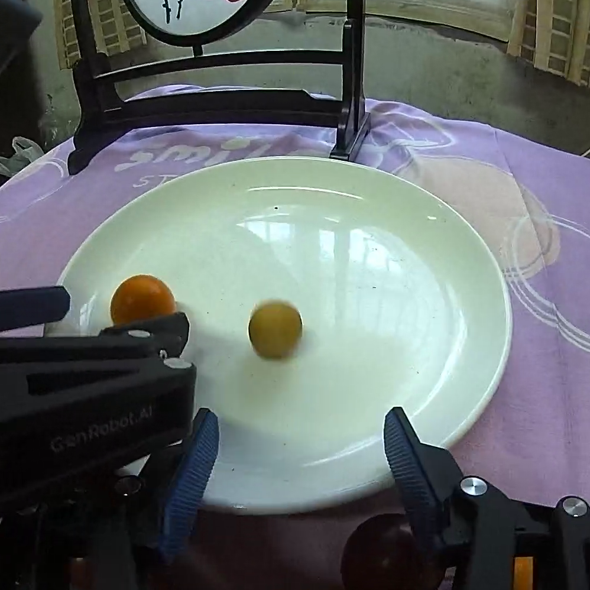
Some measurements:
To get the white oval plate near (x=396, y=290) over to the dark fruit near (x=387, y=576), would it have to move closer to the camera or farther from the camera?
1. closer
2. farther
1.
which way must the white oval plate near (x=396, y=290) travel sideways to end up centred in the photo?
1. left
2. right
1.
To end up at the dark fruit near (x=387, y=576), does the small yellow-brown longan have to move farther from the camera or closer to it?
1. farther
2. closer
2.
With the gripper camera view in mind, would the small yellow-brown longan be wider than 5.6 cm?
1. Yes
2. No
2.
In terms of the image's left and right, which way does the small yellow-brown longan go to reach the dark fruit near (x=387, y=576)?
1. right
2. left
1.
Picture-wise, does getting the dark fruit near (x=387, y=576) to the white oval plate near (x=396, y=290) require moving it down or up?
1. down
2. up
2.
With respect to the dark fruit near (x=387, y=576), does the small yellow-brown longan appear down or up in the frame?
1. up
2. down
1.
